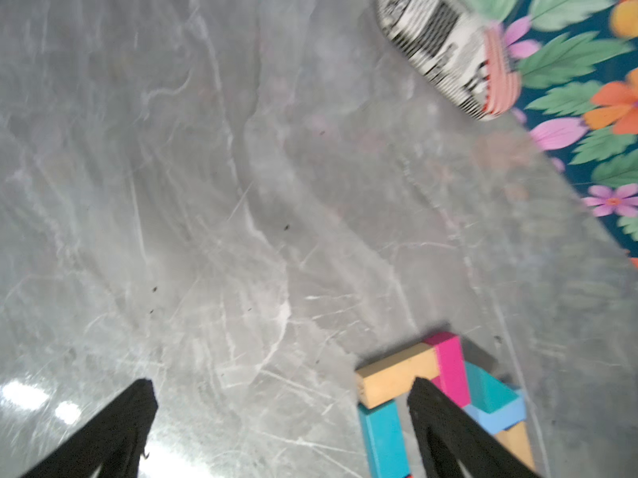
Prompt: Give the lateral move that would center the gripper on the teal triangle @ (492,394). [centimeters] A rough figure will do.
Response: 18 cm right to line up with the teal triangle @ (492,394).

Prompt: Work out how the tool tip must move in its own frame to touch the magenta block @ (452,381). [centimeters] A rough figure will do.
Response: The hand-frame displacement from the fingertips to the magenta block @ (452,381) is 15 cm right, 13 cm down and 10 cm forward.

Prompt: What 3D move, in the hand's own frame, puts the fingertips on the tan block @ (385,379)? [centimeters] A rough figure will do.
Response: The fingertips will meet the tan block @ (385,379) after a gripper-frame move of 8 cm right, 11 cm down and 9 cm forward.

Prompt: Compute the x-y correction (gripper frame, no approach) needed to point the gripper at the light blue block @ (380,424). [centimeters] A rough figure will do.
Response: The in-plane displacement from the gripper axis to the light blue block @ (380,424) amounts to 7 cm right and 14 cm down.

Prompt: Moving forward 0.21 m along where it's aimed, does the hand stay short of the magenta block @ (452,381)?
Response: No

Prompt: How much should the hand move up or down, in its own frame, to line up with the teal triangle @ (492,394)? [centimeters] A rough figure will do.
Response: In the gripper frame, the vertical correction needed to align with the teal triangle @ (492,394) is 13 cm down.

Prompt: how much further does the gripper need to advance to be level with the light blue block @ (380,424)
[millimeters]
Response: Approx. 69 mm.

